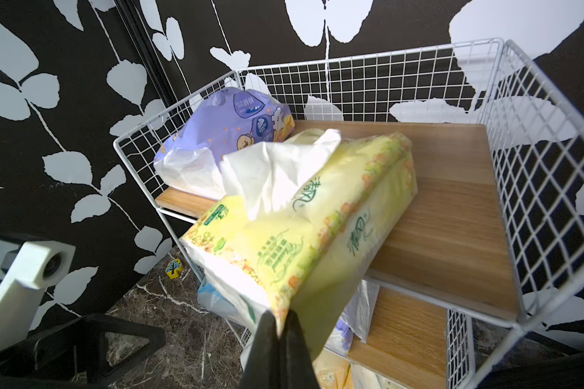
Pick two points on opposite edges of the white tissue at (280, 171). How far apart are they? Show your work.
True size ~ 6.8 cm
Edges: (225, 192), (333, 152)
Size in the image = sqrt((333 - 225)**2 + (192 - 152)**2) = 115 px
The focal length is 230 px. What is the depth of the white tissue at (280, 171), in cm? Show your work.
Depth = focal length * true size / size in the image = 230 * 6.8 / 115 = 13.6 cm
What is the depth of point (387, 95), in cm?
35.9
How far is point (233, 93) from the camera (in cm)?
26.2
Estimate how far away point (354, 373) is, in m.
0.386
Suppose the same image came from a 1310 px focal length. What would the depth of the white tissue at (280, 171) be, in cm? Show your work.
Depth = focal length * true size / size in the image = 1310 * 6.8 / 115 = 77.5 cm
